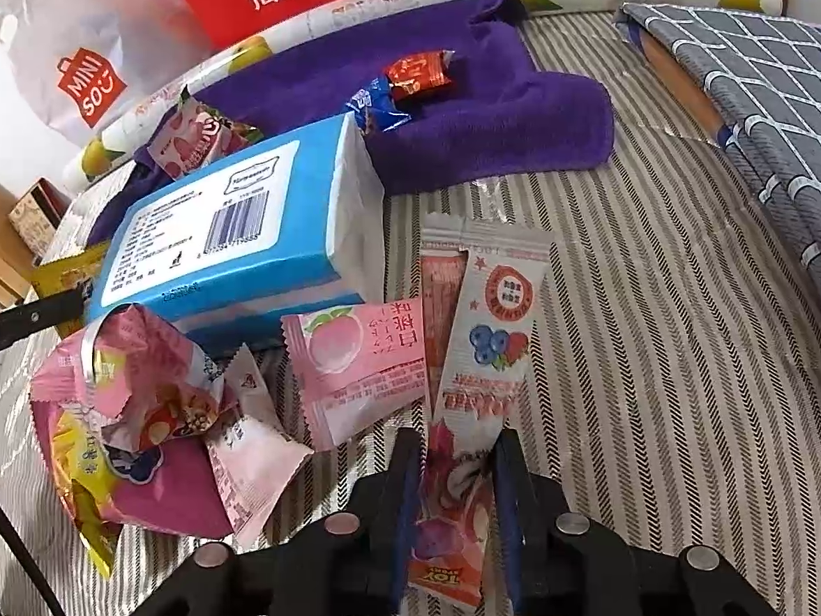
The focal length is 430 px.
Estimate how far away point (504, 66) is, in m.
0.224
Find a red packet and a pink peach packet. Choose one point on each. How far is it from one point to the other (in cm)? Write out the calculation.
Red packet: pixel (499, 264), depth ≈ 11.7 cm
Pink peach packet: pixel (356, 358), depth ≈ 15.4 cm
Offset across the image ≈ 5.6 cm
Depth offset = 15.4 − 11.7 = 3.7 cm
Distance = √(offset across the image² + depth offset²) = √(5.6² + 3.7²) = 6.7 cm
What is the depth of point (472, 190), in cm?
21.6
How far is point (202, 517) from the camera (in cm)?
14.5
